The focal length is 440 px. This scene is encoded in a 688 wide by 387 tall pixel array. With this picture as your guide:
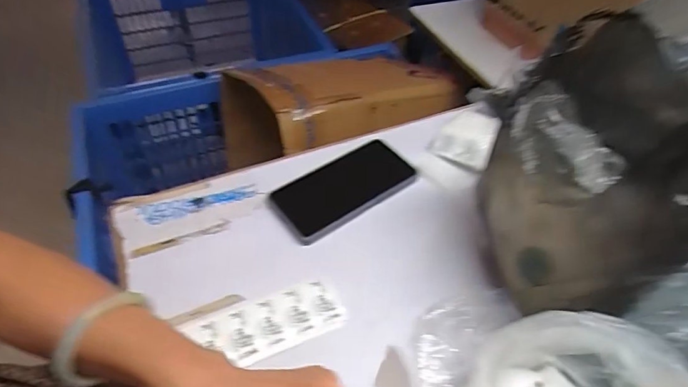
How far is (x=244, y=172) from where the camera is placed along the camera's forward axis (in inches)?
19.90

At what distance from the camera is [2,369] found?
396 millimetres

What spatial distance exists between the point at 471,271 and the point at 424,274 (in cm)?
4.6

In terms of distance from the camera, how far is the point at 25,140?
1712 mm

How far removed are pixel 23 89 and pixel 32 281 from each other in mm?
1835

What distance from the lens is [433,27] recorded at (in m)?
0.93

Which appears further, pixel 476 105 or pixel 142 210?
pixel 476 105

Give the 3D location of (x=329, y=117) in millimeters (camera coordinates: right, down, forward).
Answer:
(-26, -138, 788)

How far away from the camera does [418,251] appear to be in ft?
1.50

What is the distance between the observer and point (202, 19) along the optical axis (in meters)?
1.73

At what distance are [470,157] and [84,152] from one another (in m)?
0.91

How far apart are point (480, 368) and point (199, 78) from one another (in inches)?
38.42

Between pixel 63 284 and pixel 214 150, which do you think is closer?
pixel 63 284

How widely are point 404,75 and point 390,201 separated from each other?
0.51m

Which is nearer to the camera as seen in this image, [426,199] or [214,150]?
[426,199]

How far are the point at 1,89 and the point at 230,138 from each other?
1.16 m

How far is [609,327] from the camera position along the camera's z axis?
10.46 inches

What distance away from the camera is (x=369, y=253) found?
1.477ft

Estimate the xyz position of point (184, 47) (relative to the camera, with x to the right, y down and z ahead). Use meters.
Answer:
(-0.637, -0.587, 1.751)

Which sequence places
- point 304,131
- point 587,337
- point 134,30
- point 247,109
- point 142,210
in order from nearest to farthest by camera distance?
point 587,337
point 142,210
point 304,131
point 247,109
point 134,30

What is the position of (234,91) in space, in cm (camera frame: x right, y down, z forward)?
(-27.9, -26.1, 112.0)

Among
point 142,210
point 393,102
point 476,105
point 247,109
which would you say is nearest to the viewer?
point 142,210

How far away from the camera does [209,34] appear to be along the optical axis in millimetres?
1756
